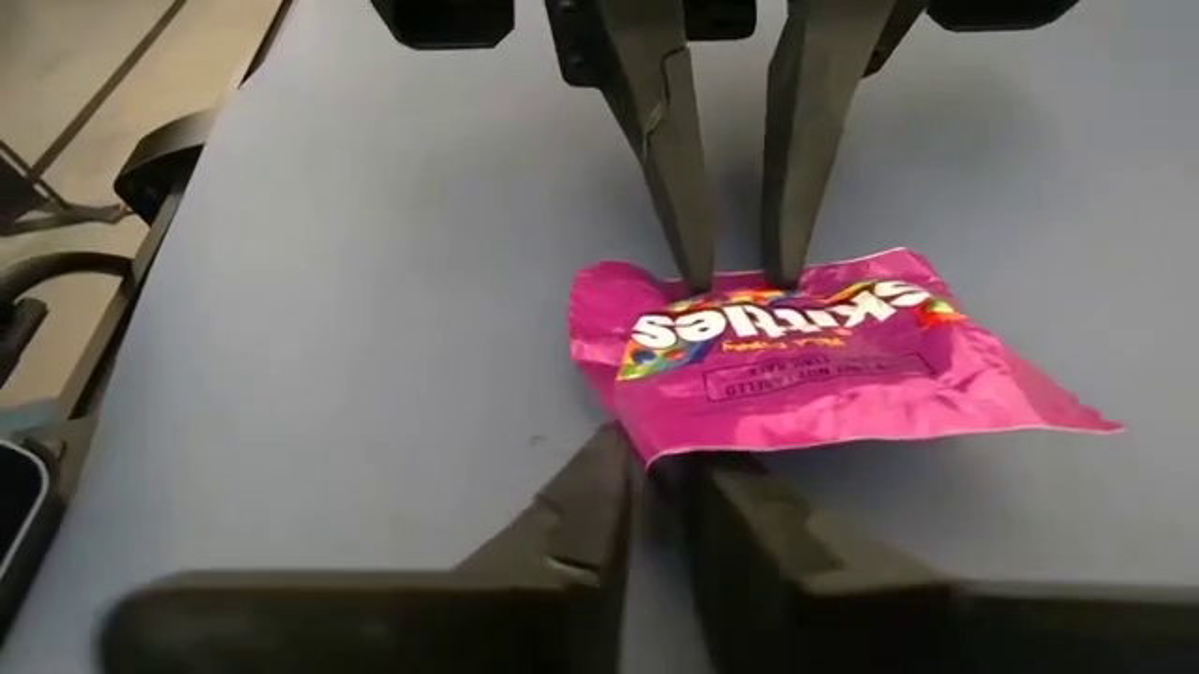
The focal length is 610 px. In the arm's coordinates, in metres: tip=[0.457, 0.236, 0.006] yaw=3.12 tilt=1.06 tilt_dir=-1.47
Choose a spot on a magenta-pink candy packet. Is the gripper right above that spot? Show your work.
Magenta-pink candy packet: pixel (746, 367)
Spot straight below the gripper: (663, 442)
Offset right in the picture ~ 0.016 m
Offset up in the picture ~ 0.003 m
Picture right, in the arm's axes = (cos(yaw), sin(yaw)) = (cos(3.12), sin(3.12)) = (-1.000, 0.022)
Picture up, in the arm's axes = (-sin(yaw), cos(yaw)) = (-0.022, -1.000)
Move = offset right * picture right + offset up * picture up = 0.016 * (-1.000, 0.022) + 0.003 * (-0.022, -1.000) = (-0.016, -0.003) m
Target = tip + move = (0.457, 0.236) + (-0.016, -0.003) = (0.441, 0.233) m
Length of the move = sqrt((-0.016)**2 + (-0.003)**2) = 0.016 m
Lined up (within 0.02 m)? 0.016 < 0.02, so yes
